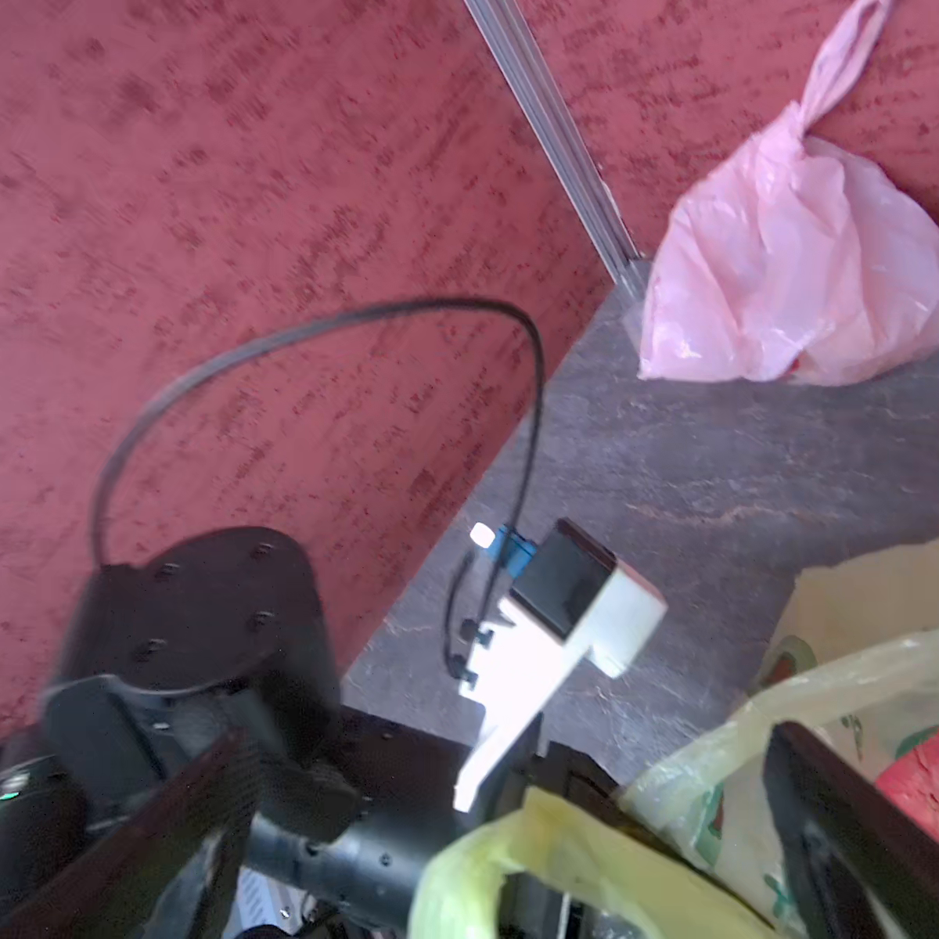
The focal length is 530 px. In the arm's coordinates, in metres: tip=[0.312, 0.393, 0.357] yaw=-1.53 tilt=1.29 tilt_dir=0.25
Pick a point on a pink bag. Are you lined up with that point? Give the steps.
Pink bag: at (811, 282)
Going straight down, the gripper lands at: (853, 924)
Gap right in the image ≈ 0.125 m, after correcting for the viewing angle (in raw pixels, the point is left of the landing spot)
Gap up in the image ≈ 0.313 m
Image right, in the arm's axes = (cos(yaw), sin(yaw)) = (cos(-1.53), sin(-1.53)) = (0.041, -0.999)
Image up, in the arm's axes = (-sin(yaw), cos(yaw)) = (0.999, 0.041)
Move = gap right · image right + gap up · image up = 0.125 · (0.041, -0.999) + 0.313 · (0.999, 0.041) = (0.318, -0.112) m
Target = tip + move = (0.312, 0.393) + (0.318, -0.112) = (0.630, 0.281) m
Length of the move = √(0.318² + (-0.112)²) = 0.337 m
Lined up (within 0.02 m)? 0.337 ≥ 0.02, so no
